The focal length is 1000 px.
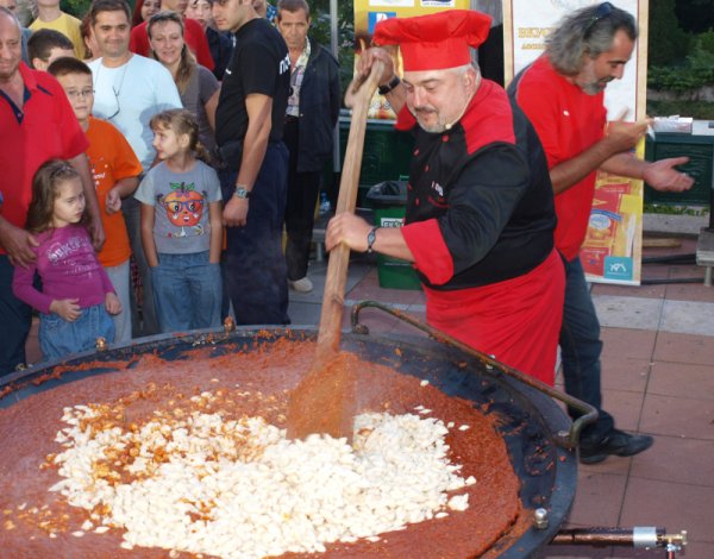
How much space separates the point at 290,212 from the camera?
697 centimetres

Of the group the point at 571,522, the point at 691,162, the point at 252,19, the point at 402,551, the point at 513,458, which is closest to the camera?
the point at 402,551

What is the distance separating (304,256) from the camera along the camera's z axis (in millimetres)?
6949

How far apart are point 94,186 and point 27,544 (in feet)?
9.67

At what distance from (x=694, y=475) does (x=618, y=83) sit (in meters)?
3.12

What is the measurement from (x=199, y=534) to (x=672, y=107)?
13220mm

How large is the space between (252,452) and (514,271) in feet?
3.55

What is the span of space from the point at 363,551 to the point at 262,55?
3.22 metres

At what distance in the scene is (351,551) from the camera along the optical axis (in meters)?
2.21

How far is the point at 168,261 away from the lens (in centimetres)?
515

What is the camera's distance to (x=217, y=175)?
5.25 m

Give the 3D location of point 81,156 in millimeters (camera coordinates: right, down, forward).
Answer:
(-1317, -589, 4770)

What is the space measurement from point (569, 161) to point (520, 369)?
0.86m

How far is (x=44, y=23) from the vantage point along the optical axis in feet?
22.3

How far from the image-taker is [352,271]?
7.48 m

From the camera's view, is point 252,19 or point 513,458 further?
point 252,19

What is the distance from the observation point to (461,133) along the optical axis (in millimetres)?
3008

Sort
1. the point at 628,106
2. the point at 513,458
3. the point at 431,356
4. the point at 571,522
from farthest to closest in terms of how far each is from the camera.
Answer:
the point at 628,106 > the point at 571,522 > the point at 431,356 > the point at 513,458

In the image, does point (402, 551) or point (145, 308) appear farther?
point (145, 308)

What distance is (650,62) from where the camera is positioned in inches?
617

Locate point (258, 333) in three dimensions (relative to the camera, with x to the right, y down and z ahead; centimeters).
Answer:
(-32, 18, 329)

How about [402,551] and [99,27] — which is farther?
[99,27]

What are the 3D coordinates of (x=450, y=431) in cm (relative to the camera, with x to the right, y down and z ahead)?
(26, 42, 278)
